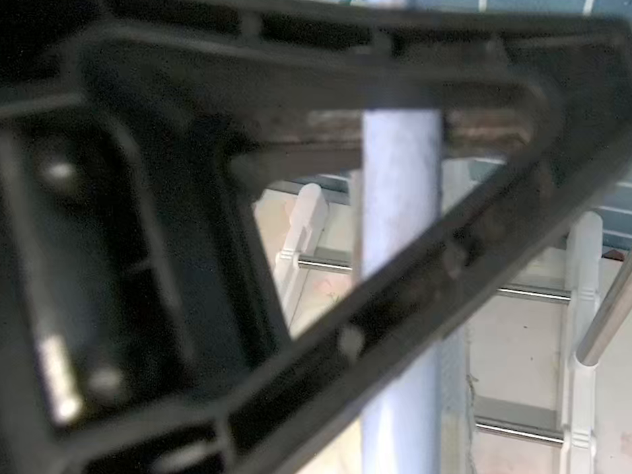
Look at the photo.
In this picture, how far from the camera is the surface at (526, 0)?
Approx. 41.4 centimetres
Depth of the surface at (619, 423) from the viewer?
Approx. 42.9 centimetres
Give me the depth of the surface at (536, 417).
Approx. 45.4 centimetres
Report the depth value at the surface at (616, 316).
Approx. 34.3 centimetres
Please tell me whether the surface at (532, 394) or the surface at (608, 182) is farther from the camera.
The surface at (532, 394)
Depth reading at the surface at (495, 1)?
Approx. 42.8 centimetres
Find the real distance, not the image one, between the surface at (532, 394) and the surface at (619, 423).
Approx. 9.5 centimetres
